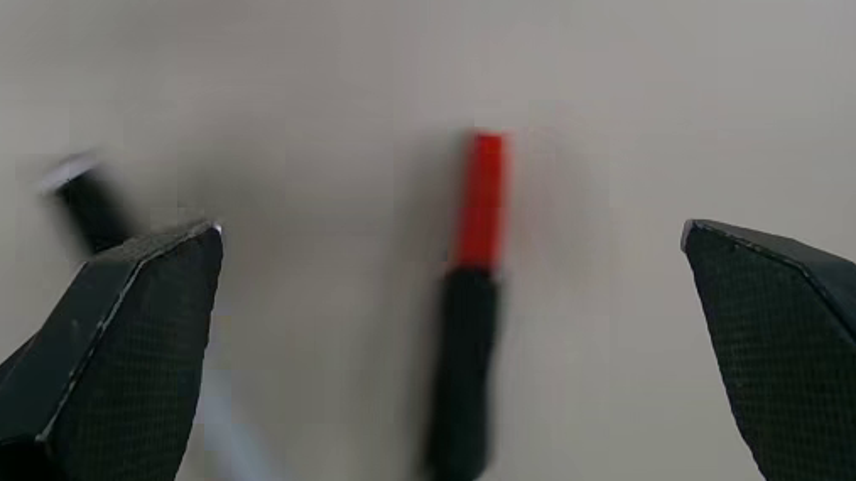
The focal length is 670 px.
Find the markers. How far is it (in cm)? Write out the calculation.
Location: (465, 282)
Edge pixels: (436, 357), (493, 361)
Size in the image = √((493 - 436)² + (361 - 357)²) = 57 px
Actual size ≈ 1.3 cm
Distance from the camera = focal length · actual size / size in the image = 670 · 1.3 / 57 = 15.3 cm
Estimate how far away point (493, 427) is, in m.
0.14
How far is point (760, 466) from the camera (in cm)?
8.2
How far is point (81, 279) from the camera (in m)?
0.07
